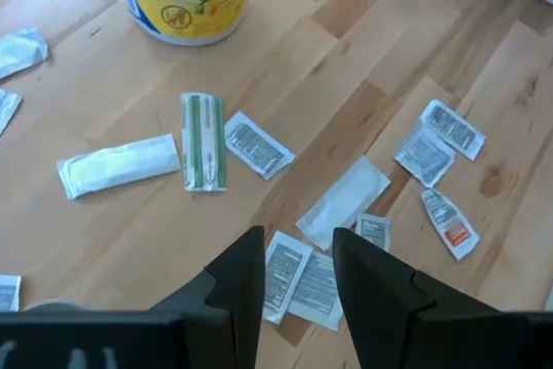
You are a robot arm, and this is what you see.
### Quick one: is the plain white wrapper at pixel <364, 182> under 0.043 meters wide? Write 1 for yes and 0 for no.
1

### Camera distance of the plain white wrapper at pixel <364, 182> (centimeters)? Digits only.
28.8

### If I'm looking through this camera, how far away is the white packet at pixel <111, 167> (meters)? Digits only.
0.261

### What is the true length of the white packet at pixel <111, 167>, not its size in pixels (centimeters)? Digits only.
8.9

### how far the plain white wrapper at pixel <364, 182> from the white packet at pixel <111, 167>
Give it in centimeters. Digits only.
20.9

